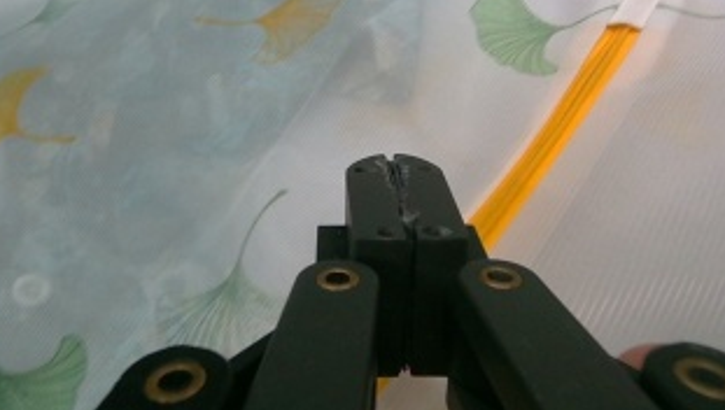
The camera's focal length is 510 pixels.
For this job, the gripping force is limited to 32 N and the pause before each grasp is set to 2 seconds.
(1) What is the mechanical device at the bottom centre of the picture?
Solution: A robotic gripper
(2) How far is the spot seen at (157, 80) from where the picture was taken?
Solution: 203 mm
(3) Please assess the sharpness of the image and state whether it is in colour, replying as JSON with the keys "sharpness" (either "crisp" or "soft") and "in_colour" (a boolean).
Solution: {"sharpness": "soft", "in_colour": true}
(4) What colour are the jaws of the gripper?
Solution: The jaws of the gripper are black.
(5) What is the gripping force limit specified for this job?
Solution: The gripping force limit for this job is 32 N.
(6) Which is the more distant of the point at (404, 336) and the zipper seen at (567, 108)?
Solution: the zipper seen at (567, 108)
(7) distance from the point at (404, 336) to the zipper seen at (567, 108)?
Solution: 129 mm
